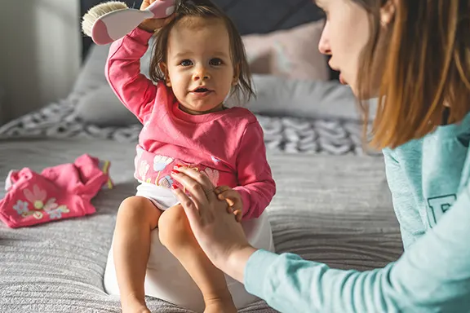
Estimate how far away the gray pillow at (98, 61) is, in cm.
260.4
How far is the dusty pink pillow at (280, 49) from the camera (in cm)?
260.7
